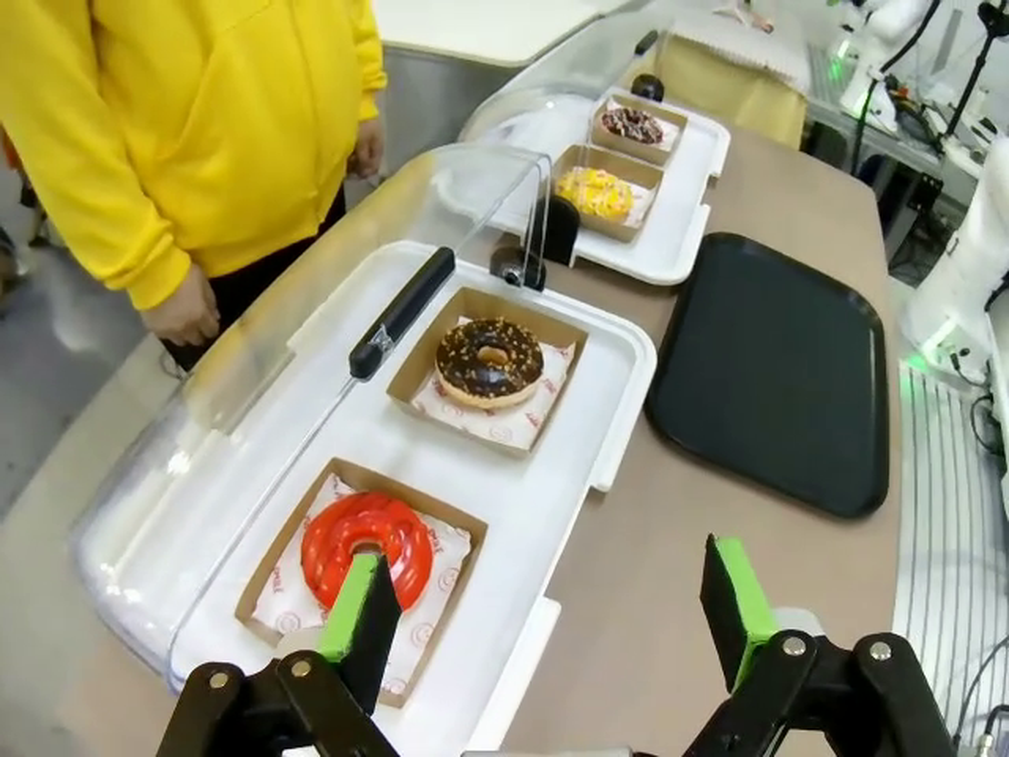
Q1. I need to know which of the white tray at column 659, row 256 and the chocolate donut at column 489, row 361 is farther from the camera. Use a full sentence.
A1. Measured from the camera, the farther of the white tray at column 659, row 256 and the chocolate donut at column 489, row 361 is the white tray.

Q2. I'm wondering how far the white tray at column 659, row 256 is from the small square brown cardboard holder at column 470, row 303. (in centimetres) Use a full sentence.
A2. The white tray at column 659, row 256 lies at a distance from the small square brown cardboard holder at column 470, row 303 of about 24.1 cm.

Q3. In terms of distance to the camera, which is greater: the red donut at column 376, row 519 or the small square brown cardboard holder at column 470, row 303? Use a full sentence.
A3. In terms of distance to the camera, between the red donut at column 376, row 519 and the small square brown cardboard holder at column 470, row 303 the larger belongs to the small square brown cardboard holder.

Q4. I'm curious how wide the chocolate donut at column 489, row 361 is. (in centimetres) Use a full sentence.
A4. The width across the chocolate donut at column 489, row 361 works out to 9.2 cm.

